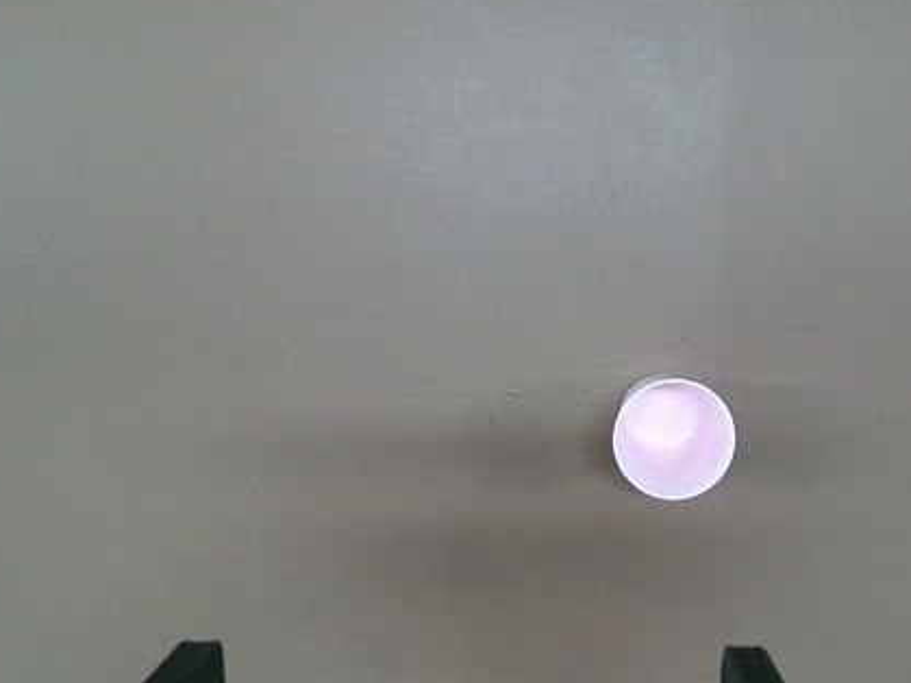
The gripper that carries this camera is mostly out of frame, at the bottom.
the pink cup at [677, 433] offset from the jaw tips along pointing direction:
0.43 metres
the pink cup at [677, 433] L/R of the fingertips:
right
